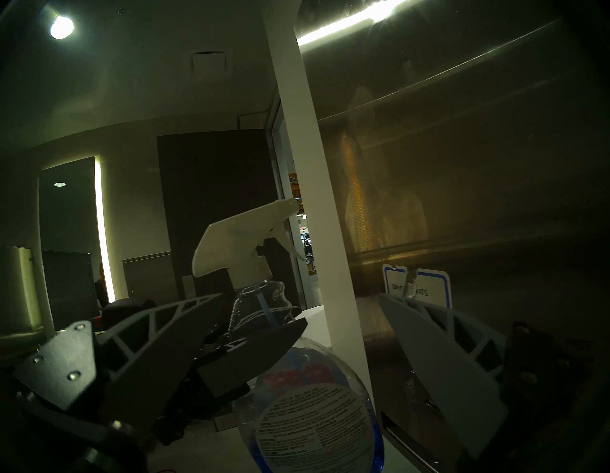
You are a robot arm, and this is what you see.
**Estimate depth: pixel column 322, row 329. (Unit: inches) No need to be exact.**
32 in

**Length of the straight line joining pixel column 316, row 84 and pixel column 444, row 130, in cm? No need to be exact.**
23 cm

